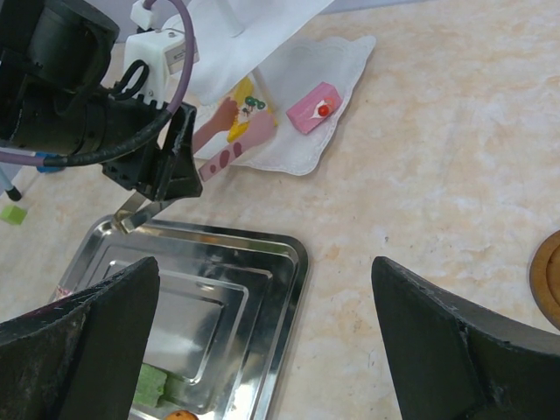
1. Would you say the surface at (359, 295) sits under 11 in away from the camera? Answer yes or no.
no
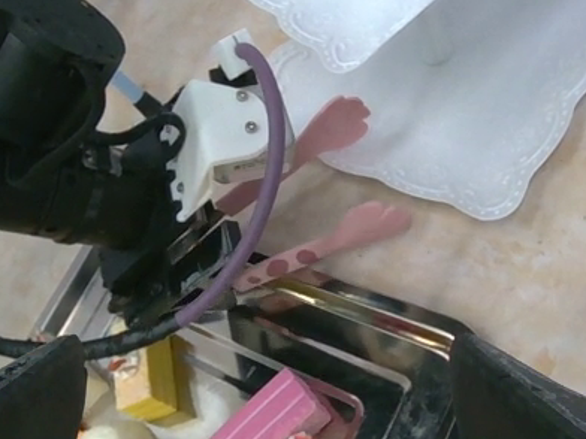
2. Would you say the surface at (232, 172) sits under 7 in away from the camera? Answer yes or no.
no
